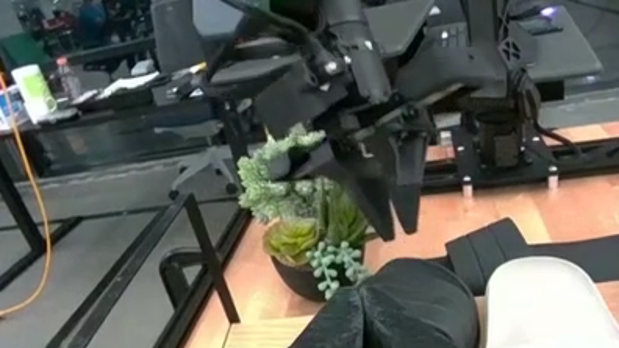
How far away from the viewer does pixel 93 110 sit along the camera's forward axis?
87.07 inches

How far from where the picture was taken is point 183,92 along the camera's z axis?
209.9 cm

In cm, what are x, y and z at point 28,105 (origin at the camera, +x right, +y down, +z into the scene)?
(-121.9, -29.5, 223.0)

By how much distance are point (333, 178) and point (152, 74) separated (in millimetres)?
2465

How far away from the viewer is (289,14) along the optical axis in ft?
1.165

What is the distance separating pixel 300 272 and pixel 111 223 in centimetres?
295.1

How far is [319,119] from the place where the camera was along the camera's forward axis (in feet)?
1.184

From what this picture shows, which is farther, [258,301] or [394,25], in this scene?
[394,25]

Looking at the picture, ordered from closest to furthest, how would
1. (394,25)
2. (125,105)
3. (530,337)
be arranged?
1. (530,337)
2. (394,25)
3. (125,105)

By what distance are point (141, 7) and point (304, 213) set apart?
135.12 inches

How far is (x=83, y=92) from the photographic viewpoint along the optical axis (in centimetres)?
239.5

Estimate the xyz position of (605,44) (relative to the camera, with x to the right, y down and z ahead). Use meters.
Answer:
(1.867, -0.812, 3.238)

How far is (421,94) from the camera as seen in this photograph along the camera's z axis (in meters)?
0.365

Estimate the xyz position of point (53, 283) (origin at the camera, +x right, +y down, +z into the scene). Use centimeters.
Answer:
(-133.0, 57.0, 258.8)

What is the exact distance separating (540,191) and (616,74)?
3175 mm

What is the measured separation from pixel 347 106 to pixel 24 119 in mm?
2291

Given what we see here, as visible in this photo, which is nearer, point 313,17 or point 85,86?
point 313,17

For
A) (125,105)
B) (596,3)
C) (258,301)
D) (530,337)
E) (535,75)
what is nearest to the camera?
(530,337)

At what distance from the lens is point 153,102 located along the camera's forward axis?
2157 mm

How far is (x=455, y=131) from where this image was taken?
0.825m

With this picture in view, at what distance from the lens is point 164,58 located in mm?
3289

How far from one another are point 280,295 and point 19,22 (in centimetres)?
391.4
